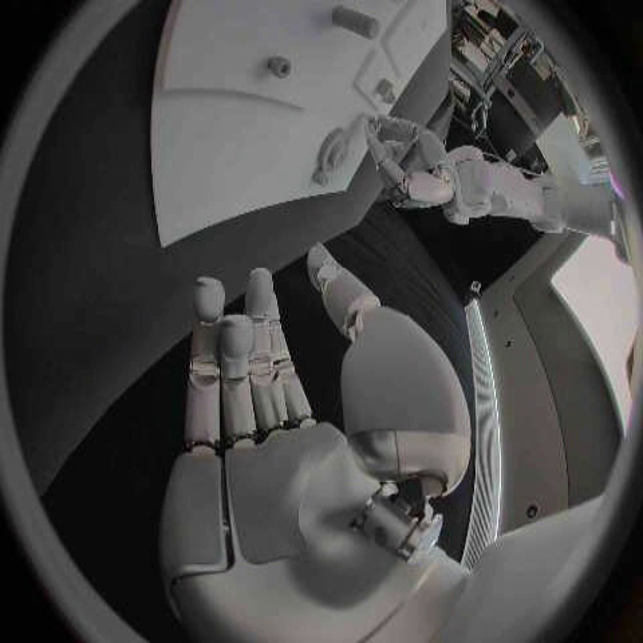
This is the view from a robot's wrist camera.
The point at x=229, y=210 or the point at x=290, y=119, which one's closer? point at x=290, y=119
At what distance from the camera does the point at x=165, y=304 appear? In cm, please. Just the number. 18.9
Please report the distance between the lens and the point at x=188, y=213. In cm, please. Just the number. 13.5
